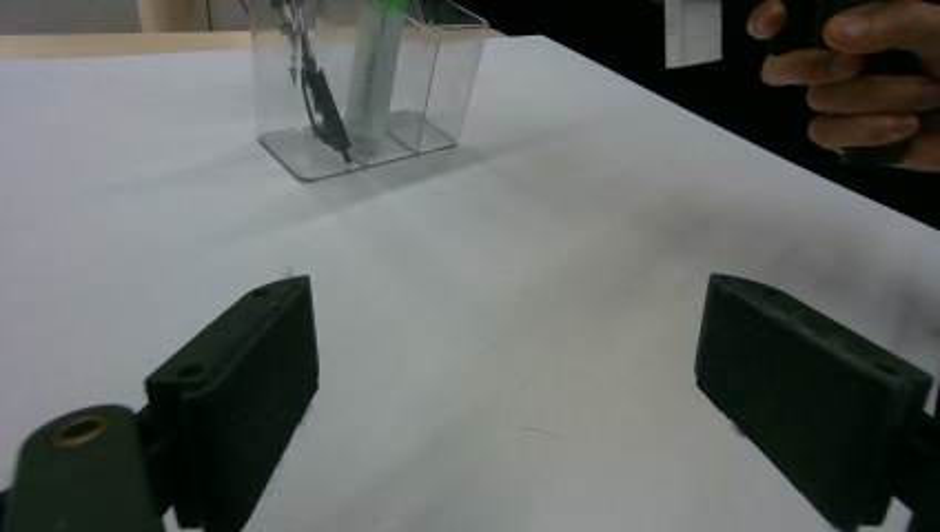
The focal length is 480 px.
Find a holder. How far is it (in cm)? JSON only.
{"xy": [364, 63], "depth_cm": 25.0}
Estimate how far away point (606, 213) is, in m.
0.329
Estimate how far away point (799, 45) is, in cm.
23.8
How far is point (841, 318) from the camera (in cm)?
30.2
